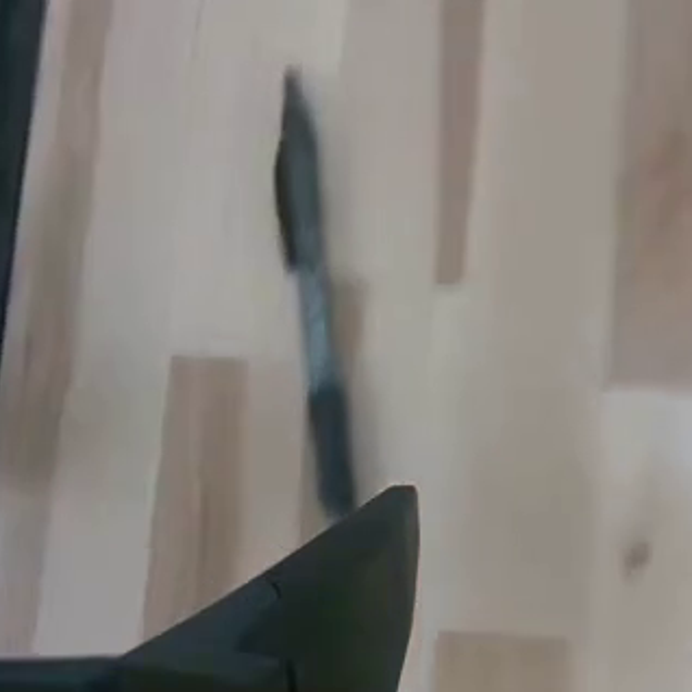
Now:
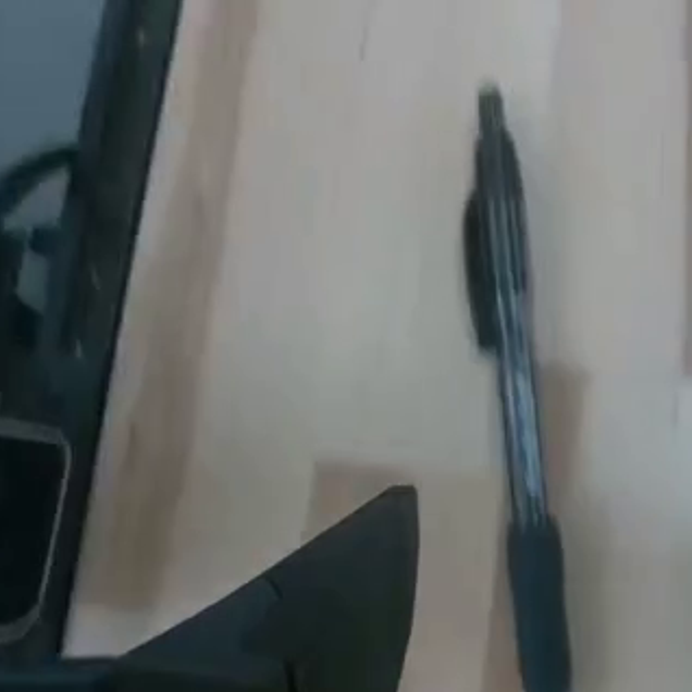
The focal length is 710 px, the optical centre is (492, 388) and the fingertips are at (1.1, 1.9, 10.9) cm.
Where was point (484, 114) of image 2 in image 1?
[289, 89]
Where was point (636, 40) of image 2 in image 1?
[403, 34]
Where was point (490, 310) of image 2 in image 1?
[295, 241]
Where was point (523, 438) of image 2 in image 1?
[316, 329]
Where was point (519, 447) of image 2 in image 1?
[313, 335]
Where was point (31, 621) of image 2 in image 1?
out of view
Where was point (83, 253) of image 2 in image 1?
out of view
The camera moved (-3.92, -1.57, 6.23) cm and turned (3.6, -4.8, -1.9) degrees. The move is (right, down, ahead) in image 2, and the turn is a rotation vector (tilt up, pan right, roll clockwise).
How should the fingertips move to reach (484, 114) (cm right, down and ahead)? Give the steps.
Match in image 1: (289, 89)
Lens distortion: small
Corrected for the turn = (289, 89) rotated by (-3.6, 4.8, 1.9) degrees = (365, 140)
Parallax in x = 365 - 484 = -119 px
Pixels from centre = 365 - 492 = -127 px
Depth = (focal length * move right - pixels from centre * move ahead) / parallax = (710 * (-3.92) - (-127) * 6.23) / (-119) = (-2783.2 - (-791.21)) / (-119) = -1991.99 / (-119) = 16.7 cm
Right of the camera = (x - centre x) * depth / focal length = (484 - 492) * 16.7 / 710 = -0.2 cm
Down from the camera = (y - centre y) * depth / focal length = (114 - 388) * 16.7 / 710 = -6.4 cm
From the fingertips = (right, down, depth) - fingertips = (-0.2, -6.4, 16.7) - (1.1, 1.9, 10.9) = (-1.3, -8.3, 5.8) cm
Would closing now pinch that exact spot? no
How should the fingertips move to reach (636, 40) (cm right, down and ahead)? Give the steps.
Match in image 1: (403, 34)
Lens distortion: small
Corrected for the turn = (403, 34) rotated by (-3.6, 4.8, 1.9) degrees = (475, 88)
Parallax in x = 475 - 636 = -161 px
Pixels from centre = 475 - 492 = -17 px
Depth = (focal length * move right - pixels from centre * move ahead) / parallax = (710 * (-3.92) - (-17) * 6.23) / (-161) = (-2783.2 - (-105.91)) / (-161) = -2677.29 / (-161) = 16.6 cm
Right of the camera = (x - centre x) * depth / focal length = (636 - 492) * 16.6 / 710 = 3.4 cm
Down from the camera = (y - centre y) * depth / focal length = (40 - 388) * 16.6 / 710 = -8.1 cm
From the fingertips = (right, down, depth) - fingertips = (3.4, -8.1, 16.6) - (1.1, 1.9, 10.9) = (2.3, -10.0, 5.7) cm
Would closing now pinch that exact spot? no
